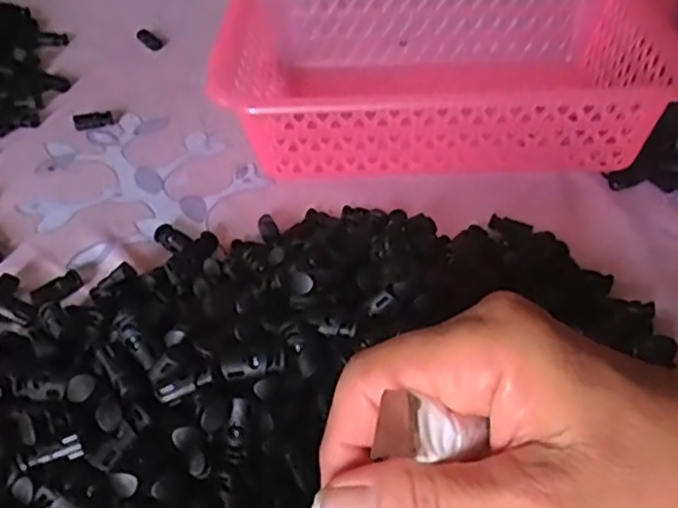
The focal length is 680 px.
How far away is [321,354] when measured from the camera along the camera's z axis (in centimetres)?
30.1

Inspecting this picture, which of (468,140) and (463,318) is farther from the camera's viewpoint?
(468,140)

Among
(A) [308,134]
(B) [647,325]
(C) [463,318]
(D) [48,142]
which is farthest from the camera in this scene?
(D) [48,142]

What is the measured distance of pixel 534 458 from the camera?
185 millimetres

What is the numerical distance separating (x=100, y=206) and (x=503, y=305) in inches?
12.90

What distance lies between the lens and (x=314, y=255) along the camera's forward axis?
0.352 m

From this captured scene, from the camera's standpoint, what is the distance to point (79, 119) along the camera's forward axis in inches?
20.10

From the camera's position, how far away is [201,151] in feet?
1.632

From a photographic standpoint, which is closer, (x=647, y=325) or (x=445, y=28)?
(x=647, y=325)

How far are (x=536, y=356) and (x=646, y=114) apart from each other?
0.932ft

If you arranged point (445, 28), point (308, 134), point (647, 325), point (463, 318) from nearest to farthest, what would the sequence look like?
point (463, 318) → point (647, 325) → point (308, 134) → point (445, 28)

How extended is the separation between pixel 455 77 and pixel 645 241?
22.6 centimetres

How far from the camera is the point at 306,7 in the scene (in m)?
0.554

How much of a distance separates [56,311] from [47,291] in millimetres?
50

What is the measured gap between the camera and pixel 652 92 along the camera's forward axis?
15.56 inches

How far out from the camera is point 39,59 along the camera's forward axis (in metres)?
0.581

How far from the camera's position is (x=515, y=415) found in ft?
0.618

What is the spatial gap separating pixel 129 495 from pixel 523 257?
0.256m

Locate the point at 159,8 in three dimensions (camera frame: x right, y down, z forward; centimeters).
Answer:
(-16.9, -23.1, 65.7)

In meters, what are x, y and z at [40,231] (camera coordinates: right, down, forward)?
(-0.185, -0.014, 0.431)

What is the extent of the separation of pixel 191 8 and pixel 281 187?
279 millimetres

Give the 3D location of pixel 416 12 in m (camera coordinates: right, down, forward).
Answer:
(0.063, -0.195, 0.557)

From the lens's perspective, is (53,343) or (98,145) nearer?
(53,343)
